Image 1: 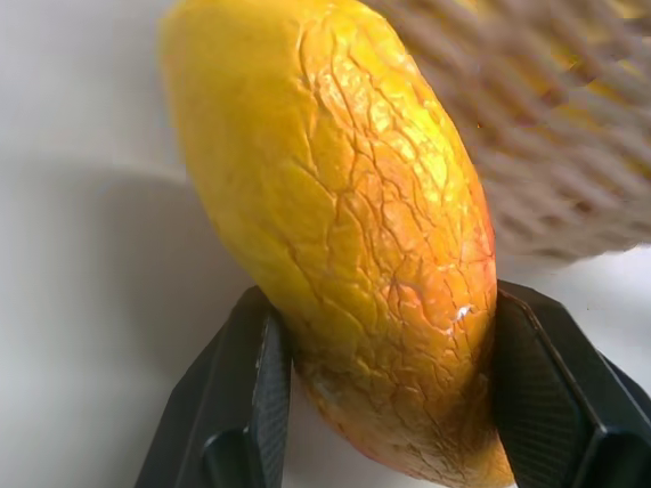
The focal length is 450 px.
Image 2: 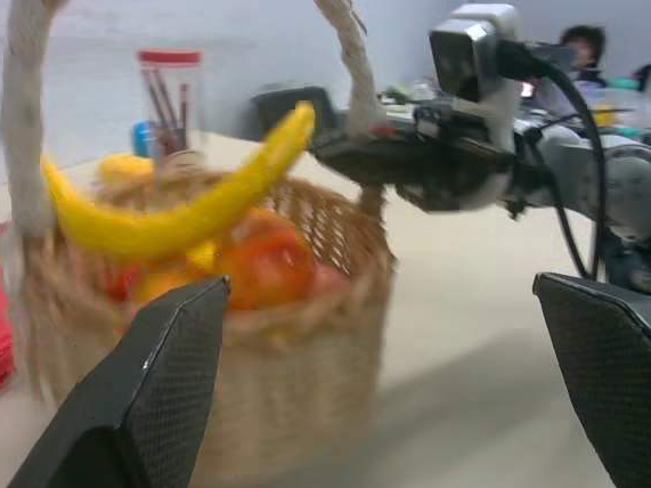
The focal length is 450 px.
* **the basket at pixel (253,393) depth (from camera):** 0.180 m.
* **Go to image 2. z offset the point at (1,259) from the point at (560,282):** 0.119 m.
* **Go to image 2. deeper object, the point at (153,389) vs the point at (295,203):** The point at (295,203).
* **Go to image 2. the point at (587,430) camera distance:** 0.081 m.
